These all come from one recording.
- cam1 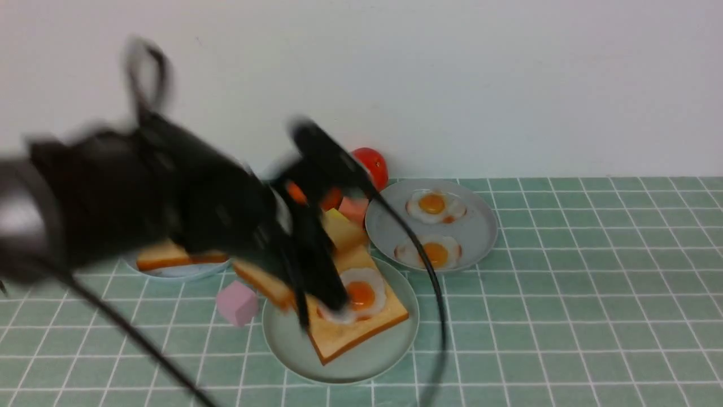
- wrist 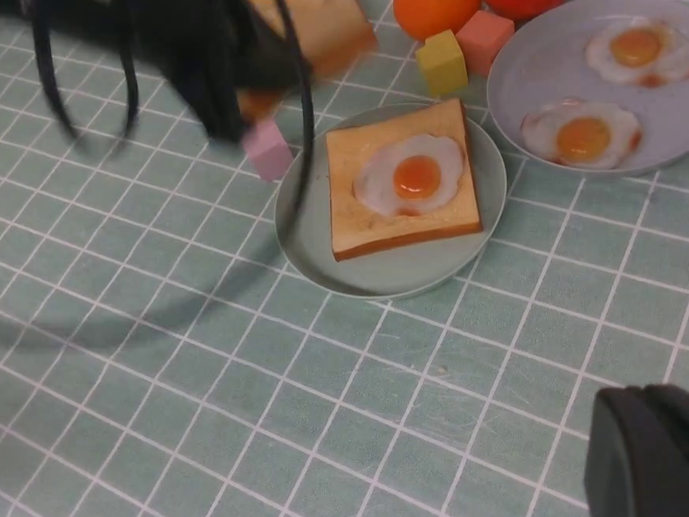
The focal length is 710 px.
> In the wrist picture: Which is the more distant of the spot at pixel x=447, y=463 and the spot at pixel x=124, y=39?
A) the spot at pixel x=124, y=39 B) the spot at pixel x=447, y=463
B
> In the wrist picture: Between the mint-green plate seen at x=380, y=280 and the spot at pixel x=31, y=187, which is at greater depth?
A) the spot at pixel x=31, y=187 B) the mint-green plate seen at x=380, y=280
A
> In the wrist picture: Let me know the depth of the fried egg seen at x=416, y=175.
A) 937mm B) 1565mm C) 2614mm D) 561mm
D
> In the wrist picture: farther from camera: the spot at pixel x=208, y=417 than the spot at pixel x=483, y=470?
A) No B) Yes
B
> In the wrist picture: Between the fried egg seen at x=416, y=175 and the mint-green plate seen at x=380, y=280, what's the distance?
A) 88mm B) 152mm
A
